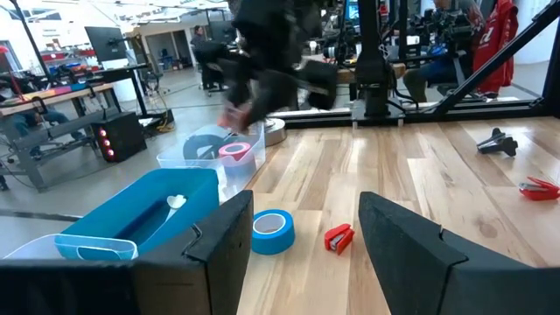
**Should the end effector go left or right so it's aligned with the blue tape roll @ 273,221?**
left

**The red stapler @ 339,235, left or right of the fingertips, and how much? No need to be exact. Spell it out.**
right six centimetres

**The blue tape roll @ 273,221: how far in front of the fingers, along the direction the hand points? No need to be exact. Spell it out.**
twenty-three centimetres

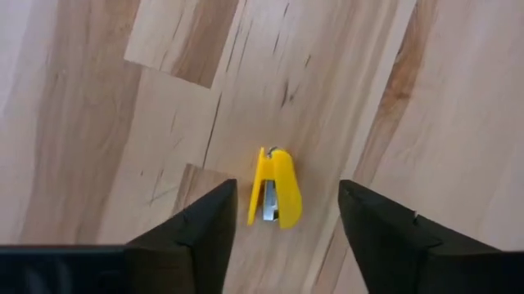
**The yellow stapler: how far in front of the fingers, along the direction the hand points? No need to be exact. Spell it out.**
two centimetres

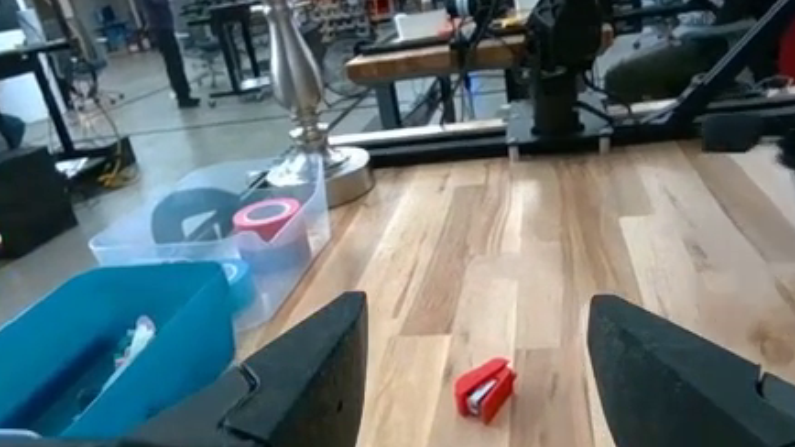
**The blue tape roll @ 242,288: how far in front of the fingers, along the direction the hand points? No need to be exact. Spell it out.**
thirty-two centimetres

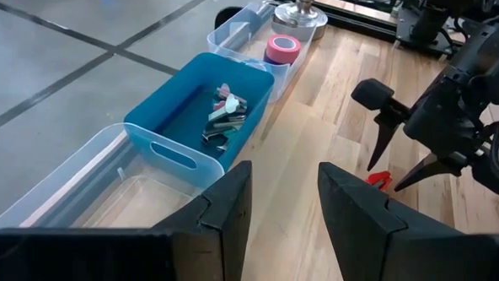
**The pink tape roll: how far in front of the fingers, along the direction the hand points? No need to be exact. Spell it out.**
forty-two centimetres

